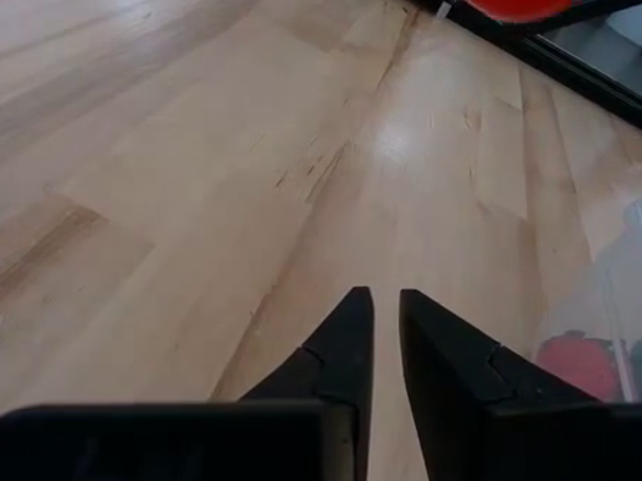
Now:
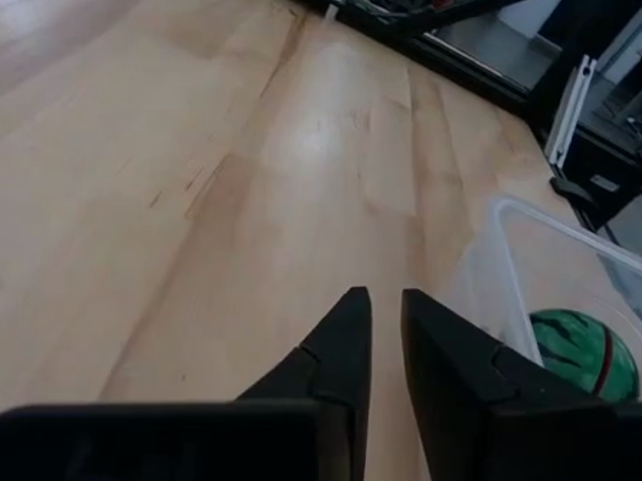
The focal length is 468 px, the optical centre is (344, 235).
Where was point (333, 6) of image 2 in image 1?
[446, 4]
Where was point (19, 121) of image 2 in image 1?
[166, 100]
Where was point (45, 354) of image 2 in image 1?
[186, 313]
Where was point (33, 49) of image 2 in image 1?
[177, 37]
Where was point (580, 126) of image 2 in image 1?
out of view
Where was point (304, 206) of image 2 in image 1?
[417, 200]
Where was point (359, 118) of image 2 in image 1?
[470, 117]
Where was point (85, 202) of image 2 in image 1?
[220, 178]
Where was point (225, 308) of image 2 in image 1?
[343, 291]
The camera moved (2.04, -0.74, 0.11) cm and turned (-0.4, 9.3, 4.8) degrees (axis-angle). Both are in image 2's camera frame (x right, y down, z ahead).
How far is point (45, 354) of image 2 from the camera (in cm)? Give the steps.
Same point in image 1: (186, 313)
Lens distortion: small
Without the rotation = (186, 313) rotated by (0.4, -9.3, -4.8) degrees = (104, 332)
Disparity in x = 104 - 45 = 59 px
Pixels from centre = 104 - 344 = -240 px
Depth = (focal length * move right - pixels from centre * move ahead) / disparity = (468 * 2.04 - (-240) * 0.11) / 59 = (954.72 - (-26.4)) / 59 = 981.12 / 59 = 16.6 cm
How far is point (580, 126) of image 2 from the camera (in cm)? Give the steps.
Same point in image 1: out of view, so can't triangulate
Estimated depth ≈ 65.8 cm
